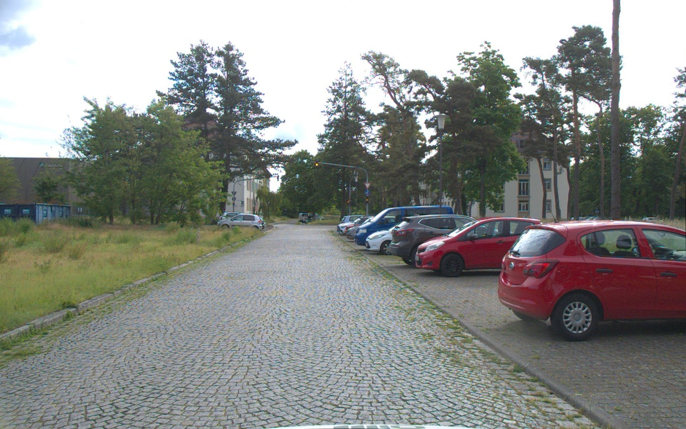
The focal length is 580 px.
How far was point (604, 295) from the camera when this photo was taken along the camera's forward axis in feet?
24.4

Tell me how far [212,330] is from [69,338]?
72.7 inches

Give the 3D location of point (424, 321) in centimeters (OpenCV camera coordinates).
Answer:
(113, 159, 866)

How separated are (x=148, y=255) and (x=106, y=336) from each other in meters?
11.5

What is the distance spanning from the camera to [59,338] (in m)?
7.56

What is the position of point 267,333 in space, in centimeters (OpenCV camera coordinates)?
(-104, 150, 742)

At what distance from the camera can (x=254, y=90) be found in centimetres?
6937

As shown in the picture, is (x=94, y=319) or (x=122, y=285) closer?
(x=94, y=319)

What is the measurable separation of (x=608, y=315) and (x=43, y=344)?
23.8ft

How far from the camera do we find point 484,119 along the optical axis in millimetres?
59453

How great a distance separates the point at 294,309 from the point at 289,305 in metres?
0.64

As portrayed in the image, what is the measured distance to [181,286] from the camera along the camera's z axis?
12596mm

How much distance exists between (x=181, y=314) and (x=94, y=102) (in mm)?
42618

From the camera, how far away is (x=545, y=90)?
73.9 m

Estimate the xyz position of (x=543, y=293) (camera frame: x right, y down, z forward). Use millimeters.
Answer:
(2510, 1014, 7440)

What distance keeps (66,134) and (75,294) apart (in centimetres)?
4142

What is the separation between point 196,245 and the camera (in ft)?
82.1

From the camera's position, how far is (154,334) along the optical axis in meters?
7.50

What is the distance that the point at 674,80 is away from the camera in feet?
237

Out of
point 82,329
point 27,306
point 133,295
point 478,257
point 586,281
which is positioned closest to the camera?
point 586,281

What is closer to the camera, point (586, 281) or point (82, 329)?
point (586, 281)

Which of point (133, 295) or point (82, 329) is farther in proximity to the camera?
point (133, 295)

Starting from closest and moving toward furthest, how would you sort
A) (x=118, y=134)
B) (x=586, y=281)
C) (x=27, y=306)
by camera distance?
(x=586, y=281) < (x=27, y=306) < (x=118, y=134)
